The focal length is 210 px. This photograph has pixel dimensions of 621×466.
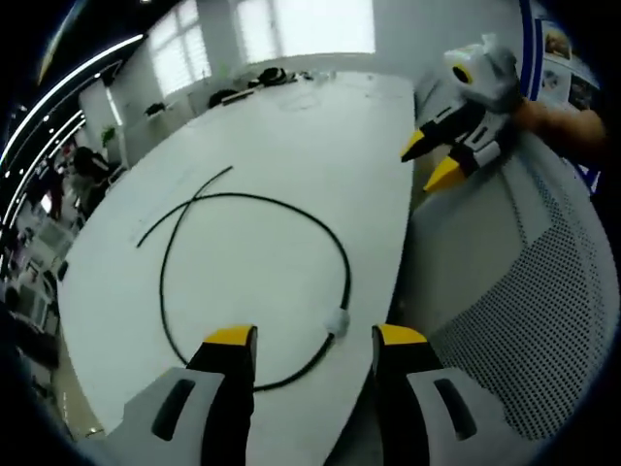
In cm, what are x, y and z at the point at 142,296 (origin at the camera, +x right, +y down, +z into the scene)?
(-32.1, 11.6, 27.1)

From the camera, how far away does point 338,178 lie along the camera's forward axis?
397mm

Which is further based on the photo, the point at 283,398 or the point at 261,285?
the point at 261,285

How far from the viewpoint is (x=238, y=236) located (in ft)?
1.086

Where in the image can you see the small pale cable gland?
[335,317]

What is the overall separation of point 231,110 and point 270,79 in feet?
1.701

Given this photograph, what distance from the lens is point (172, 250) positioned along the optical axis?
328 mm

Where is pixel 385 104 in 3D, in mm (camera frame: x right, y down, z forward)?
(296, -538, 688)

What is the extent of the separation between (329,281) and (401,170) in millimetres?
291

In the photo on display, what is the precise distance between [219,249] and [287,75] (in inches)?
54.21

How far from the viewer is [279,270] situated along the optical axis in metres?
0.285

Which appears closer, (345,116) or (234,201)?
(234,201)

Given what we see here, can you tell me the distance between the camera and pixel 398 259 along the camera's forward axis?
10.81 inches

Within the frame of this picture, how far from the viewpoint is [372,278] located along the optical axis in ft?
0.863

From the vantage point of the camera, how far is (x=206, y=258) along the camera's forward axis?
12.20 inches

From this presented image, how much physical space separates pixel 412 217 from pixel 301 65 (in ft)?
7.564

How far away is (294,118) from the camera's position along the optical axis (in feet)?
2.073

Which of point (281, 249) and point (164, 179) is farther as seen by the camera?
point (164, 179)
